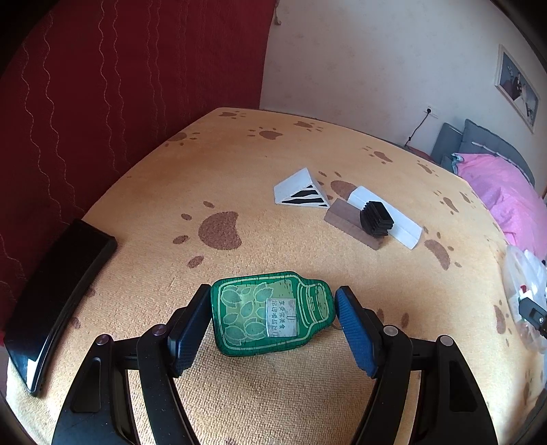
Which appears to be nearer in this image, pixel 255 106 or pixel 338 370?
pixel 338 370

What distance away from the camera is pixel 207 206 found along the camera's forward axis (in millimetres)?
189

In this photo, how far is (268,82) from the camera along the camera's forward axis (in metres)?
1.265

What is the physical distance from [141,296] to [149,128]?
252 millimetres

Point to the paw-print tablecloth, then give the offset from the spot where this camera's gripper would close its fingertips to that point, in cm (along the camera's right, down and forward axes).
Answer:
[239,170], offset (-4.1, -10.7, 10.8)

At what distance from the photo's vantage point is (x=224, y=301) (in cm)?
10.0

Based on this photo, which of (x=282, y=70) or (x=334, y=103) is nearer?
(x=282, y=70)

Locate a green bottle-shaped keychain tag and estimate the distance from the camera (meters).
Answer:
(271,313), 0.099 meters

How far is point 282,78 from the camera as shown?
1.234 metres

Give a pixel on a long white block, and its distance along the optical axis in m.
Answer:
(405, 226), 0.190 m

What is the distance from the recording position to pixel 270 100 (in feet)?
4.477

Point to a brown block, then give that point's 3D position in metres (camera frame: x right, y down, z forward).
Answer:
(352,223), at (0.071, -0.009, 0.181)

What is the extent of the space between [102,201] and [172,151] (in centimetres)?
12.6

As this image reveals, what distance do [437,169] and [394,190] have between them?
0.314m

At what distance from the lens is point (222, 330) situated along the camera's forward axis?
0.303ft

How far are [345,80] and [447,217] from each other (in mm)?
1446

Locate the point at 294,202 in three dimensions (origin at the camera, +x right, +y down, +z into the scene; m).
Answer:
(0.020, -0.029, 0.205)

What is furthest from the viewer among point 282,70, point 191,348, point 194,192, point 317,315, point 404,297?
point 282,70

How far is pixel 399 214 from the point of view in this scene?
0.202 meters

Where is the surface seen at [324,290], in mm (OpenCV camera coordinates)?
(28, 31, 109)

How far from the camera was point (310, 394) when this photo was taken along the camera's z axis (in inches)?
3.73
